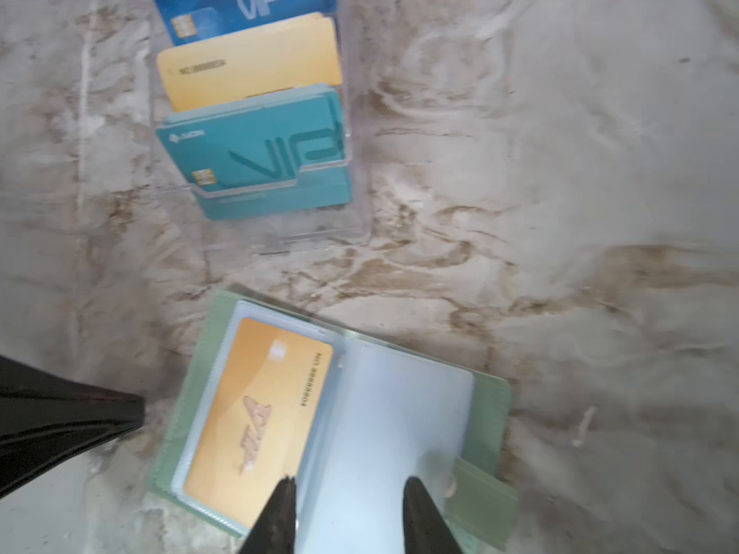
With scissors working down from the picture's top, which of the glossy tan-gold card located at (x=251, y=421) or the pale tan card located at (x=251, y=63) do they reach first?
the pale tan card

If the glossy tan-gold card located at (x=251, y=421) were pushed to the right in the image, would it end up nearer the photo's centre?
yes

